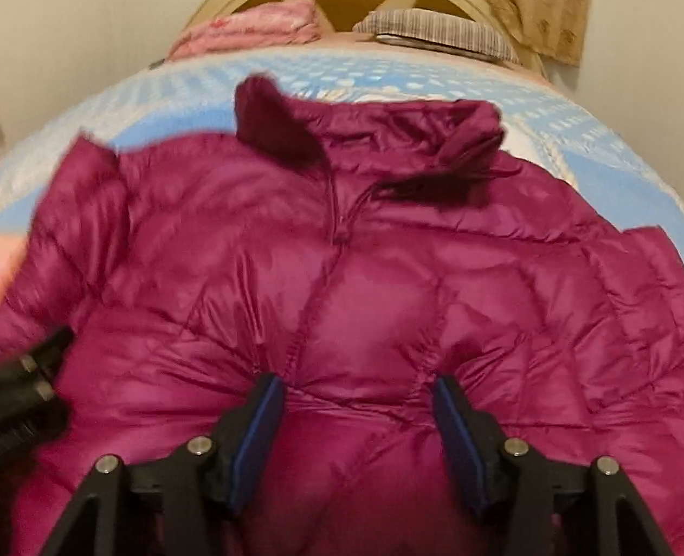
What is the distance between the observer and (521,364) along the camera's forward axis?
115 mm

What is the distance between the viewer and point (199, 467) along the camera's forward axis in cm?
6.3

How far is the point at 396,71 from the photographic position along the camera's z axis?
1.874ft

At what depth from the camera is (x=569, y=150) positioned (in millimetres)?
362

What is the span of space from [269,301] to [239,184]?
0.318 feet

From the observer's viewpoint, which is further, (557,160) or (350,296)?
(557,160)

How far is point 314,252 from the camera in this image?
0.16m

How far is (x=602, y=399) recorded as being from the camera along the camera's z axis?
0.10m

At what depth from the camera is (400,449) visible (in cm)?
9.6

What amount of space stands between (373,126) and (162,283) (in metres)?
0.21

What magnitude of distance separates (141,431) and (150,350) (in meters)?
0.03

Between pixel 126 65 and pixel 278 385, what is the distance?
2340 millimetres

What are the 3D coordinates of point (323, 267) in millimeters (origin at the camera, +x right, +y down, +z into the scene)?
(-8, -5, 150)

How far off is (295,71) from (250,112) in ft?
1.49

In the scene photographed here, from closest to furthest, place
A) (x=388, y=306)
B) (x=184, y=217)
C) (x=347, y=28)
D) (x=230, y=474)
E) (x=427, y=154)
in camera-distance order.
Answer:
1. (x=230, y=474)
2. (x=388, y=306)
3. (x=184, y=217)
4. (x=427, y=154)
5. (x=347, y=28)

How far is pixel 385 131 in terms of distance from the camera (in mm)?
264

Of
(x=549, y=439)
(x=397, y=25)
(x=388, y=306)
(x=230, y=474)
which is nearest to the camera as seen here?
(x=230, y=474)

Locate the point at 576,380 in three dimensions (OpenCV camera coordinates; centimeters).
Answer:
(9.7, 4.1, 10.8)

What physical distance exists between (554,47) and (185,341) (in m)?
1.79

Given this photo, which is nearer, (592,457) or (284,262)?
(592,457)

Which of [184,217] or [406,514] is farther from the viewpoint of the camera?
[184,217]

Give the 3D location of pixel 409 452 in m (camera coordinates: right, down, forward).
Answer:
(0.021, 0.056, 0.095)

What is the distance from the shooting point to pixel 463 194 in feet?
0.64
